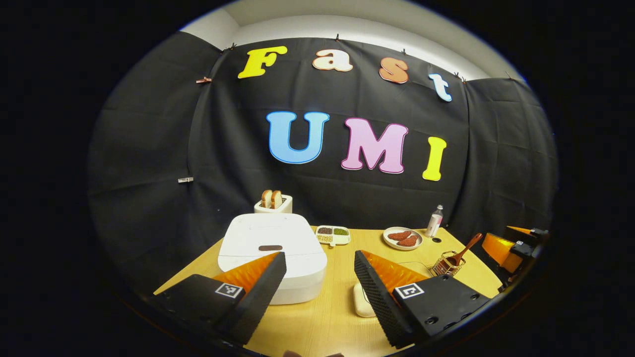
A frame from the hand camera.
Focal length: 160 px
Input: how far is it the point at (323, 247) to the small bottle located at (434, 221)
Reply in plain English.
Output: The point at (323, 247) and the small bottle located at (434, 221) sit about 0.573 m from each other.
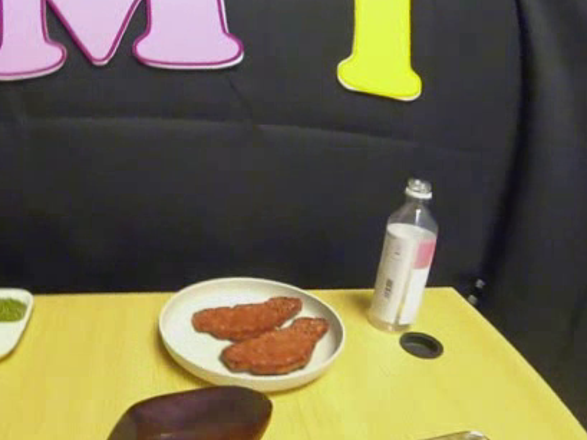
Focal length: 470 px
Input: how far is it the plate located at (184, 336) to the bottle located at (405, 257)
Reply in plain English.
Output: The plate located at (184, 336) and the bottle located at (405, 257) sit about 0.276 m from each other.
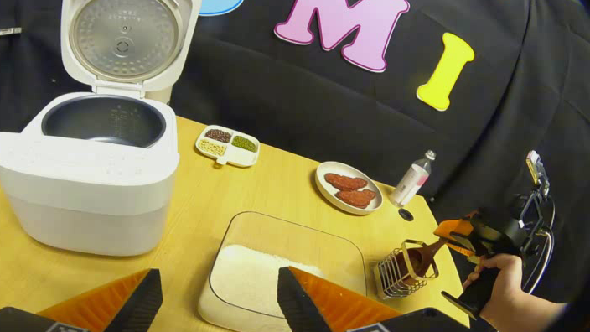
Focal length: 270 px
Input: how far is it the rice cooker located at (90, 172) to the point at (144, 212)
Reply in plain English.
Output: The rice cooker located at (90, 172) and the point at (144, 212) sit about 0.077 m from each other.
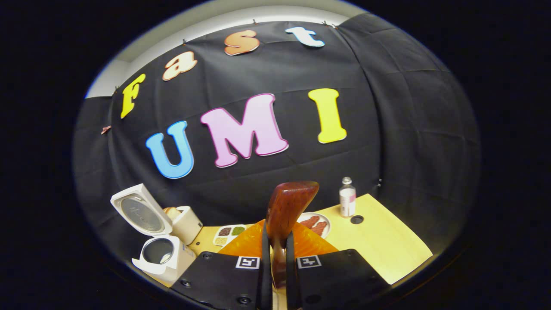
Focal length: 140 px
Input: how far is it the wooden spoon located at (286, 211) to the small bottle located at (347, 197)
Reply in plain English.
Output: The wooden spoon located at (286, 211) and the small bottle located at (347, 197) sit about 0.452 m from each other.
